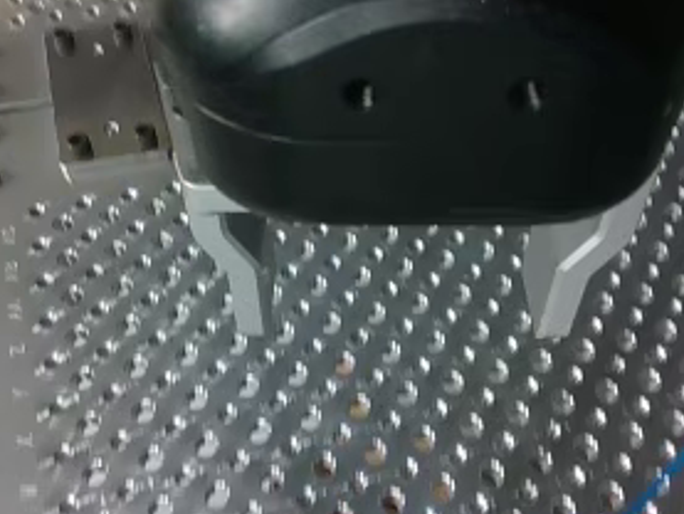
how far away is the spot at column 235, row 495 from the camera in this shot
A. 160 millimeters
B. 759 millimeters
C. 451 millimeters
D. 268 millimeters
D.
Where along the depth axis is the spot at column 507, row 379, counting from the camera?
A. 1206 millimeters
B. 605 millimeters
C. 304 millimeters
C.
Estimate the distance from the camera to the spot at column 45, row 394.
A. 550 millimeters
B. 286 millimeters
B.
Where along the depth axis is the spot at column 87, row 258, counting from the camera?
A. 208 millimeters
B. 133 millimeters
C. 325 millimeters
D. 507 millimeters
C.
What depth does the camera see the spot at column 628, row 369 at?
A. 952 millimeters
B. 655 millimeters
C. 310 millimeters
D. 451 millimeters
C.
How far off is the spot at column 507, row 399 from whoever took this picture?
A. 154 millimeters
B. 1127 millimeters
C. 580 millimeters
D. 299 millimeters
D.
